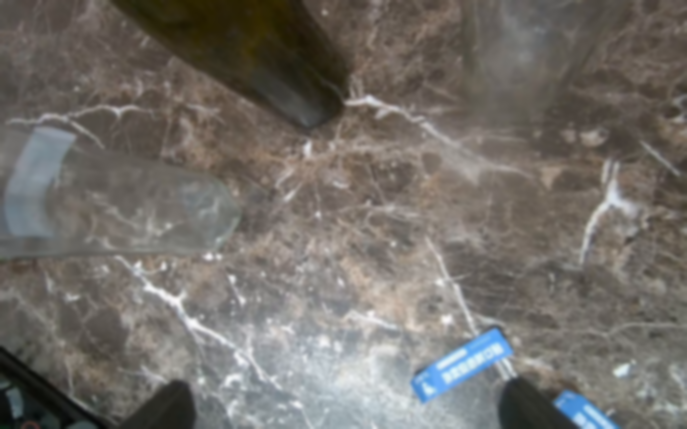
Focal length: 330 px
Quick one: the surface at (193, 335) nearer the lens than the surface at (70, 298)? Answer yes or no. Yes.
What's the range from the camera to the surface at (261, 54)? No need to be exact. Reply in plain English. I'd say 8 inches.
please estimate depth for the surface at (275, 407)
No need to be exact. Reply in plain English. About 12 inches.
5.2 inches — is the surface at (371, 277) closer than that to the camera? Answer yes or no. No.
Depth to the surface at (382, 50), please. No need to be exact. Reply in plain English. Maybe 11 inches.
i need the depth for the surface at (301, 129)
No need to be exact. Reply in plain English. Depth: 12 inches.
